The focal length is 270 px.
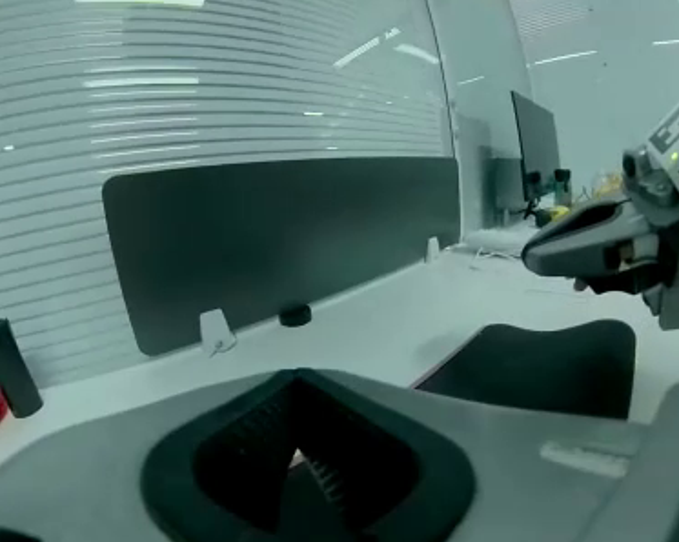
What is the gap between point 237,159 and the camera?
0.363 m

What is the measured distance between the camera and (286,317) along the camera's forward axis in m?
0.423

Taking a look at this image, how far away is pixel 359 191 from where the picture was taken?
1.597 ft

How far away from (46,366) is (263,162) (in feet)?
1.385

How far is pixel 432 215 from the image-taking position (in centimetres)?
66.1

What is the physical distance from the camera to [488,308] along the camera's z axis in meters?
0.427

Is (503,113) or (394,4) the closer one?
(394,4)

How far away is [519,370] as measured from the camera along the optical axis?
0.913ft

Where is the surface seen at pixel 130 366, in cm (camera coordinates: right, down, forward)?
(-28.0, 14.2, 30.7)

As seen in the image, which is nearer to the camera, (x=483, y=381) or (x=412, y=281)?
(x=483, y=381)

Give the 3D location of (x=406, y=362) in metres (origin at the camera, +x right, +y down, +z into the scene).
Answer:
(0.081, 0.109, 0.327)

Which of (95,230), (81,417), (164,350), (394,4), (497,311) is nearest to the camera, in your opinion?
(81,417)

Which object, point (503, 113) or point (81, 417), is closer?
point (81, 417)

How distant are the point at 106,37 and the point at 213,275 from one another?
366mm

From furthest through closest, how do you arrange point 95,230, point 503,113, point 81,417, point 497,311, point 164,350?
point 503,113 > point 497,311 > point 164,350 > point 95,230 > point 81,417

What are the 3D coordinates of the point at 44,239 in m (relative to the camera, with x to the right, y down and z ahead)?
(-0.354, -0.028, 0.218)

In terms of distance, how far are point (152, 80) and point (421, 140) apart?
1.996ft

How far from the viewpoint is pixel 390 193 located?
21.42 inches

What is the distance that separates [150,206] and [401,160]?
1.571 feet

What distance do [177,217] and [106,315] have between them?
16.9 centimetres

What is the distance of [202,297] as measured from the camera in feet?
1.108

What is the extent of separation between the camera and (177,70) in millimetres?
276

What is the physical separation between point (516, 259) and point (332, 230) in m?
0.464
